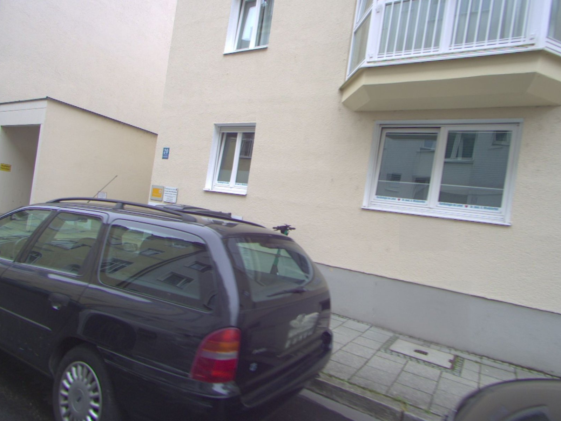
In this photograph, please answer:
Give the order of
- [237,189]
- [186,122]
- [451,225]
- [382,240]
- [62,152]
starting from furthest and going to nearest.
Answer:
[62,152], [186,122], [237,189], [382,240], [451,225]

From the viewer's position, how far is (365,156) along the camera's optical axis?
5.53 meters

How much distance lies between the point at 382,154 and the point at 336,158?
74cm

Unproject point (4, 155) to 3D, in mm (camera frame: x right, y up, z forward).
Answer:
(-10245, 1961, 12898)

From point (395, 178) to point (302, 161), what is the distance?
5.24ft

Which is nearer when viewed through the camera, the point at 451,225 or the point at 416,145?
the point at 451,225

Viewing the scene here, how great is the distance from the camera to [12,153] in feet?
42.9

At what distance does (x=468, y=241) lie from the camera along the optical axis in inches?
185

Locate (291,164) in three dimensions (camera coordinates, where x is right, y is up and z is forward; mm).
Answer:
(195, 783, 6218)

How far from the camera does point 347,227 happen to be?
5.58 m

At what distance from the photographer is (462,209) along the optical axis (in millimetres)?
4938

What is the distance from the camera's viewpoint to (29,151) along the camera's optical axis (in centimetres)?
1354

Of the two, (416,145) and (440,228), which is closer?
(440,228)

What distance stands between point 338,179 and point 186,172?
3570mm

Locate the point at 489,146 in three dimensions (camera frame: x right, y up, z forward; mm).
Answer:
(2937, 854, 4876)

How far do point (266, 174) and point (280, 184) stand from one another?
14.1 inches

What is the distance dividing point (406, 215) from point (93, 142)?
37.0 feet

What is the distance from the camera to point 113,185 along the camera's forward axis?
1292 centimetres

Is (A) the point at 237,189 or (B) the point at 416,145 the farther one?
(A) the point at 237,189

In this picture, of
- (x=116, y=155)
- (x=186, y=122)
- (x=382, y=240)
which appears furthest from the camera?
(x=116, y=155)

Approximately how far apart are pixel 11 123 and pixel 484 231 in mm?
14737

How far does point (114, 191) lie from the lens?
1299 centimetres

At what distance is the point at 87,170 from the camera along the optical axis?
12.1 metres
